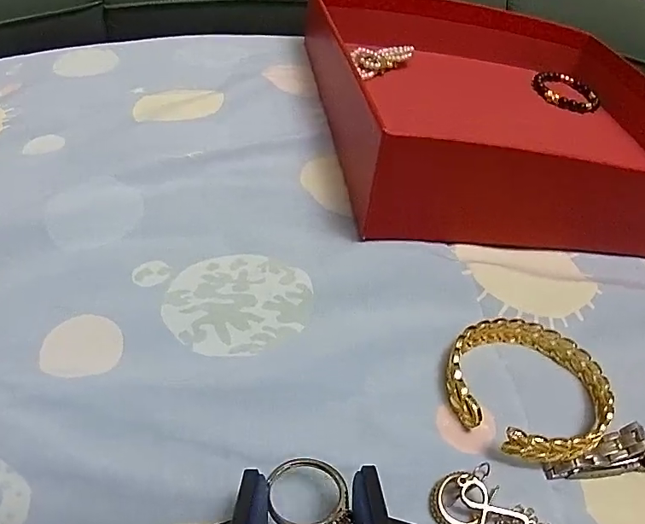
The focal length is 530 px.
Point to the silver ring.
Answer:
(309, 501)

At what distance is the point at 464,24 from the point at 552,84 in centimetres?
8.8

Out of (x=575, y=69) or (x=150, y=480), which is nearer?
(x=150, y=480)

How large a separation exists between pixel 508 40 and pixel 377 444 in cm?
36.6

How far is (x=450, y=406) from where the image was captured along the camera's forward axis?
15.7cm

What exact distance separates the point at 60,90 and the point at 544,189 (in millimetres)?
287

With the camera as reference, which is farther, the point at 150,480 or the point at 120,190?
the point at 120,190

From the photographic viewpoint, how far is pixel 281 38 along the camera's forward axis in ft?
1.258

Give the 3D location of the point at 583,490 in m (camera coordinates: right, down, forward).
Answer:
(0.083, 0.068, 0.139)

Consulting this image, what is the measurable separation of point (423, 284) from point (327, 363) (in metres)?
0.053

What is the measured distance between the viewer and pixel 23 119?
273 mm

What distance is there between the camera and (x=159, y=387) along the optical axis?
0.151m

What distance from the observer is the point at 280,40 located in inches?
14.99

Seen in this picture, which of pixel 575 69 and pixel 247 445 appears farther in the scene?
pixel 575 69

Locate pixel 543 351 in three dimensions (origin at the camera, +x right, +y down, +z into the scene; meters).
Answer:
(0.081, 0.030, 0.178)

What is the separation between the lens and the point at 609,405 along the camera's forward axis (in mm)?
153

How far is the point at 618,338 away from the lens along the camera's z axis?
0.188m

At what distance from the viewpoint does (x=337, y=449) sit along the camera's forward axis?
0.142 meters
